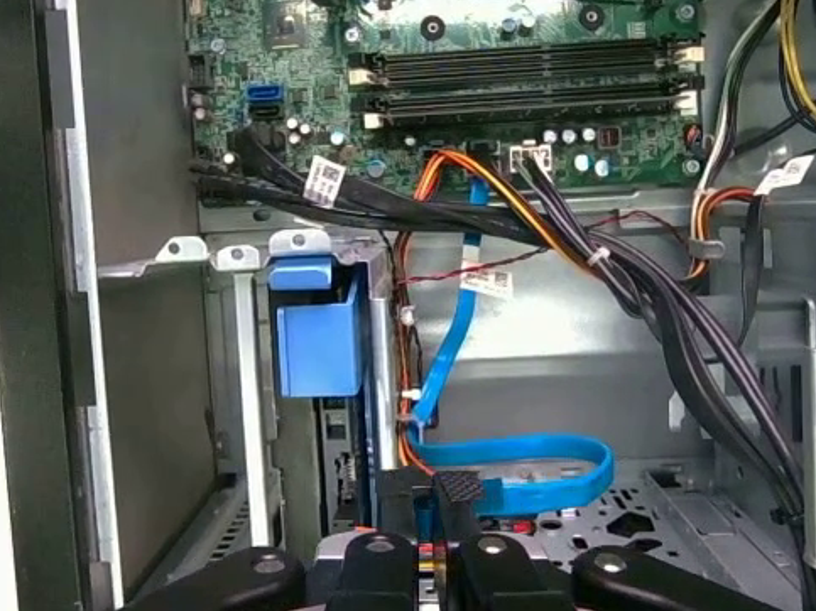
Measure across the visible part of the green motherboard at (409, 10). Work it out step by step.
True span ≈ 24.6 cm
Edge pixels: (186, 10), (701, 10)
Apparent span = 701 - 186 = 515 px
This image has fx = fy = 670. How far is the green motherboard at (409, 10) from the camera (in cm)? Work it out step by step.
Depth = focal length × true span / apparent span = 670 × 24.6 / 515 = 32.0 cm
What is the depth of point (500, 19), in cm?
32.0
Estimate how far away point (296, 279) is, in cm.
18.5
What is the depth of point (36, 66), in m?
0.175
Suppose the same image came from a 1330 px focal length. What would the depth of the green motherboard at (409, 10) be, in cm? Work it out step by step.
Depth = focal length × true span / apparent span = 1330 × 24.6 / 515 = 63.5 cm
